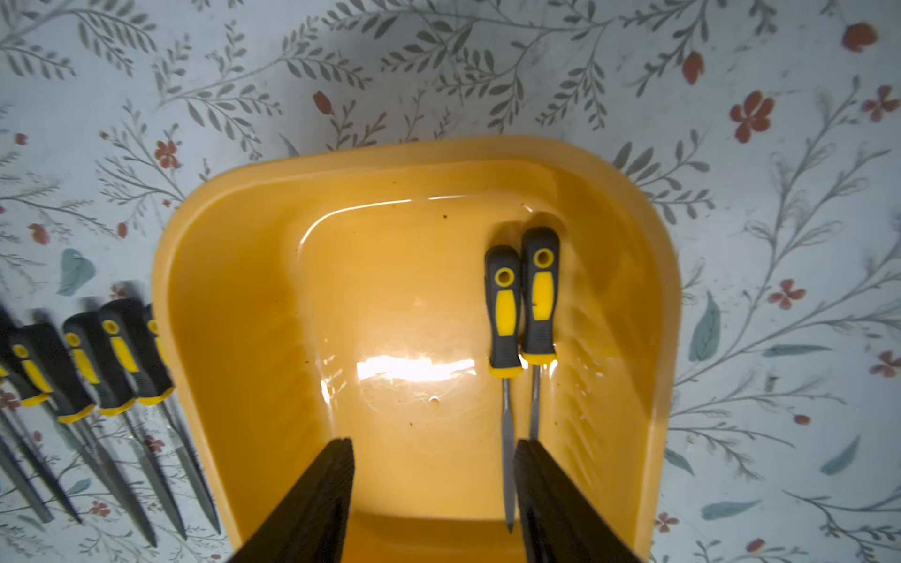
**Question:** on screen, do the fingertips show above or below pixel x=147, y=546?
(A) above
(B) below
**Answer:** (A) above

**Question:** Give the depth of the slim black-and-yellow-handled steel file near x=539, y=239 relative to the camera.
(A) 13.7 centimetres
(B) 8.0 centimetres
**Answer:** (A) 13.7 centimetres

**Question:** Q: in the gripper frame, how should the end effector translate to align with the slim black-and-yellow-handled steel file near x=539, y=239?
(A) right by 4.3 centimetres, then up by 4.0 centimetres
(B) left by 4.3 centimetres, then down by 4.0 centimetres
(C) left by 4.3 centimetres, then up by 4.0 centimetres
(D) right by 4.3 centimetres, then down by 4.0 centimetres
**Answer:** (A) right by 4.3 centimetres, then up by 4.0 centimetres

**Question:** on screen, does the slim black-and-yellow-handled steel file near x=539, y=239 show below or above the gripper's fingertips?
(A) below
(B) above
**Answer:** (B) above

